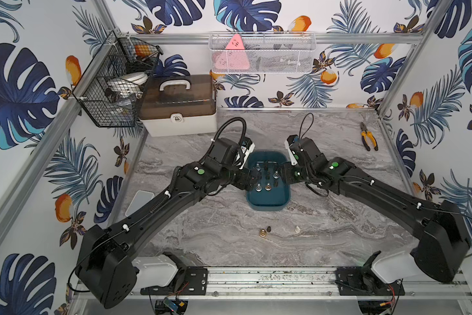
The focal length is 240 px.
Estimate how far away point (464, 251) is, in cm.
45.5
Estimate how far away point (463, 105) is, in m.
0.781
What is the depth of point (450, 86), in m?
0.833
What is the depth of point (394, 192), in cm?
50.2
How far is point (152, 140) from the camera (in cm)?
113.0
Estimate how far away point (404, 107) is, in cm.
109.3
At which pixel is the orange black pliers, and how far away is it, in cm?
(365, 134), 113.4 cm
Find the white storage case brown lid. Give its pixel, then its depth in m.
(176, 104), 1.041 m
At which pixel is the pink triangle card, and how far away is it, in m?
(233, 57), 0.889 m
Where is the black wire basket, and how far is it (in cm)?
(109, 90), 85.3 cm
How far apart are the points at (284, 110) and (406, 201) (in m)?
0.854
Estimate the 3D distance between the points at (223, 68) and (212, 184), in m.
0.520
